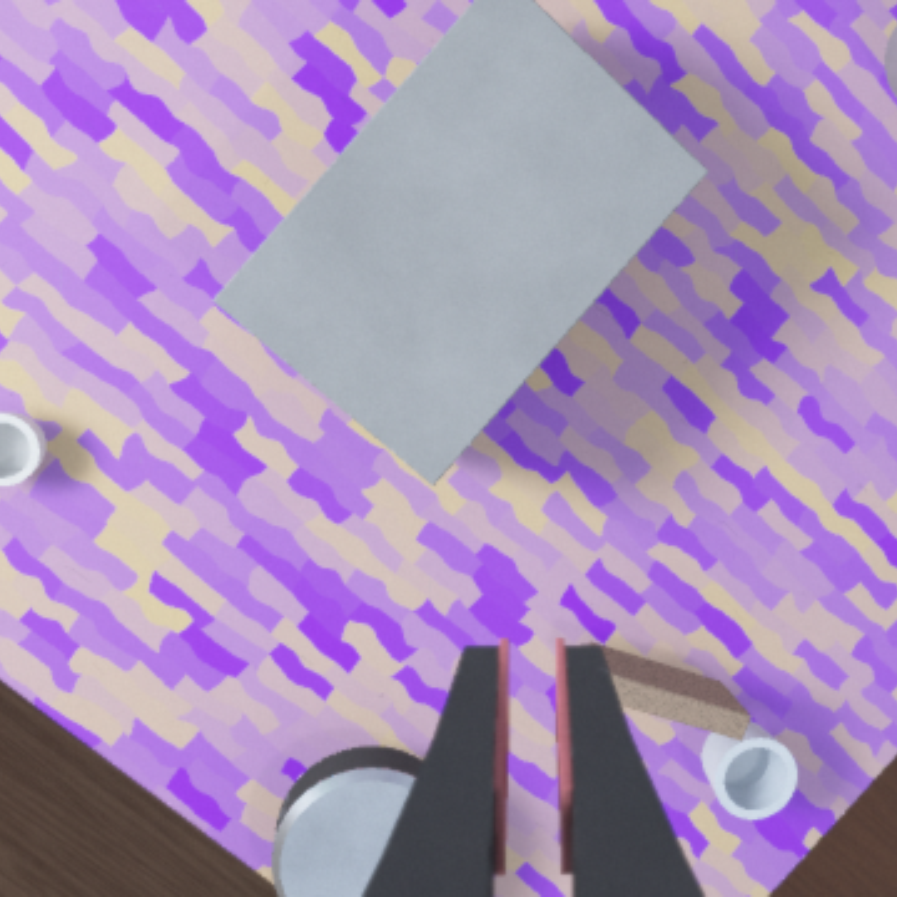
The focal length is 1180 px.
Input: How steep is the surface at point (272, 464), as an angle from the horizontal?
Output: 0 deg.
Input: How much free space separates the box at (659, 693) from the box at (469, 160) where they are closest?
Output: 4.7 inches.
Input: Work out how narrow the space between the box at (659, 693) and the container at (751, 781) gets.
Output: 0.4 inches.
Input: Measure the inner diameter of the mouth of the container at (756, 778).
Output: 1.2 inches.
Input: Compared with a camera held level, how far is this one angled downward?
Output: 81 deg.
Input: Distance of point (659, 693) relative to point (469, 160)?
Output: 9.6 inches.
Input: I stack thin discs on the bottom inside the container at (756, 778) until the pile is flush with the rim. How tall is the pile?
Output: 0.9 inches.
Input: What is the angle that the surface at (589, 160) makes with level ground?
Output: 0 deg.
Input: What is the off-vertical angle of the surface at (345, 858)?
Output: 90 deg.
